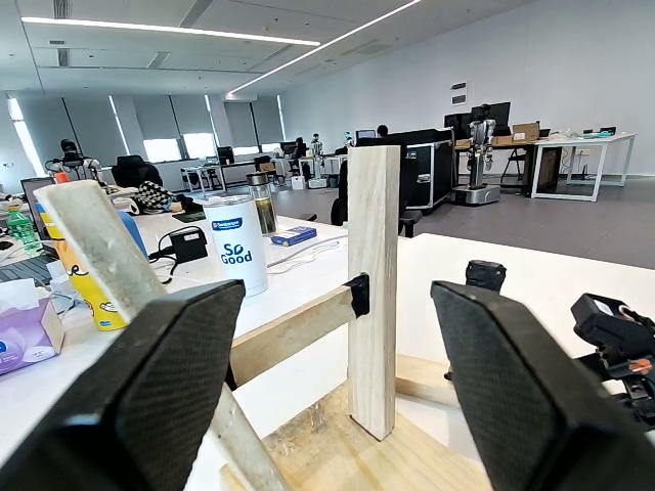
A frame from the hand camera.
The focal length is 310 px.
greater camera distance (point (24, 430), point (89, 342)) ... point (89, 342)
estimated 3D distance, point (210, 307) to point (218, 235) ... 0.473m
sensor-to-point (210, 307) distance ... 0.078m
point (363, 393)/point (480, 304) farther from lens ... point (363, 393)
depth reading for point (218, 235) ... 0.518m
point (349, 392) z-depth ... 0.260m
